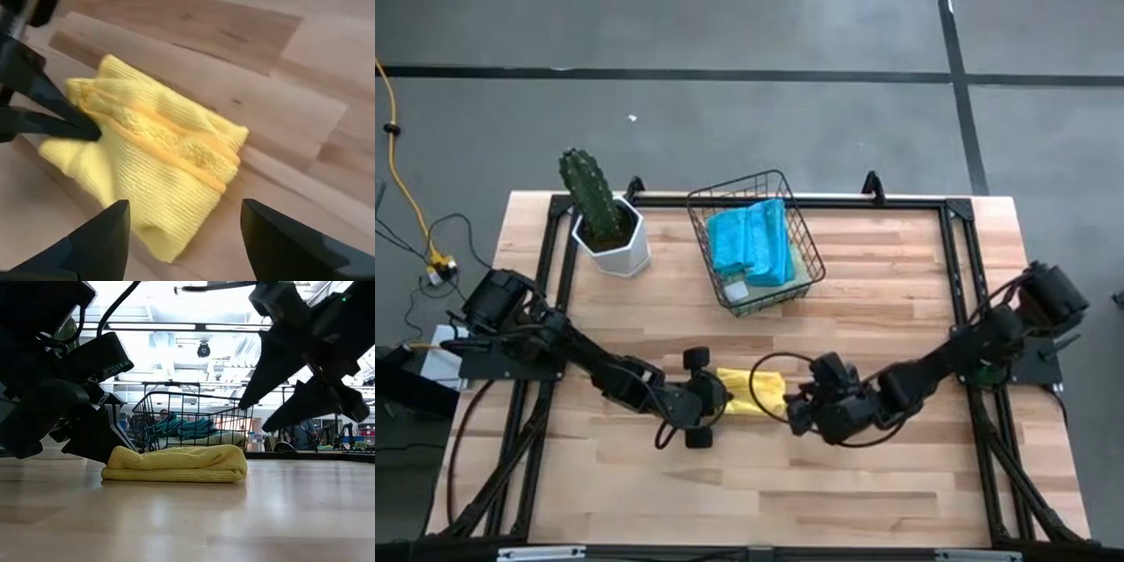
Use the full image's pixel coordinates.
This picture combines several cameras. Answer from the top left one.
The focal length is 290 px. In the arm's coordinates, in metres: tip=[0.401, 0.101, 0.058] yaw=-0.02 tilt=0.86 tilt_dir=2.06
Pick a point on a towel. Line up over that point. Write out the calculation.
Towel: pixel (156, 153)
Going straight down, the gripper lands at: (238, 231)
Error right in the picture: about -0.042 m
Error up in the picture: about 0.048 m
Picture right, in the arm's axes = (cos(yaw), sin(yaw)) = (cos(-0.02), sin(-0.02)) = (1.000, -0.020)
Picture up, in the arm's axes = (-sin(yaw), cos(yaw)) = (0.020, 1.000)
Move = error right * picture right + error up * picture up = -0.042 * (1.000, -0.020) + 0.048 * (0.020, 1.000) = (-0.041, 0.049) m
New position = tip + move = (0.401, 0.101) + (-0.041, 0.049) = (0.360, 0.150) m
Distance to move = sqrt((-0.041)^2 + 0.049^2) = 0.064 m
Lined up before moving (within 0.02 m)? 0.064 >= 0.02, so no
